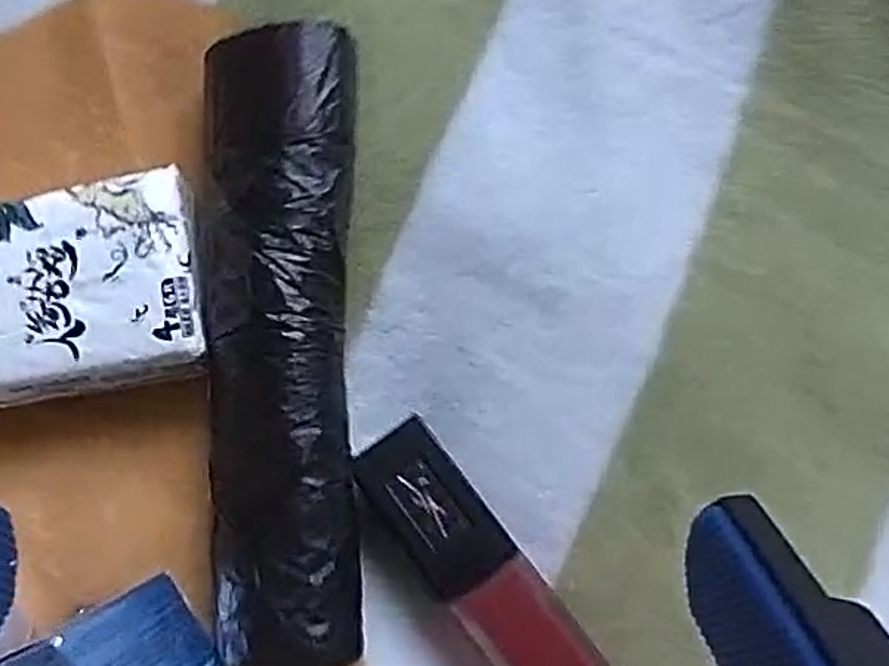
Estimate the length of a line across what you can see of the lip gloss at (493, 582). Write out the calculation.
Physical size ≈ 2.0 cm
Edge pixels: (452, 614), (525, 558)
Size in the image = √((525 - 452)² + (614 - 558)²) = 92 px
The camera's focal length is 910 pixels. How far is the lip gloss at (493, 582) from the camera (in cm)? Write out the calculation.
Distance = focal length × physical size / size in the image = 910 × 2.0 / 92 = 19.8 cm
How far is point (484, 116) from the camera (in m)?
0.221
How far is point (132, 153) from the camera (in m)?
0.230
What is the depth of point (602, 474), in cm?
20.1
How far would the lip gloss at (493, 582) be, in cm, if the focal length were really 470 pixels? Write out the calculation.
Distance = focal length × physical size / size in the image = 470 × 2.0 / 92 = 10.2 cm
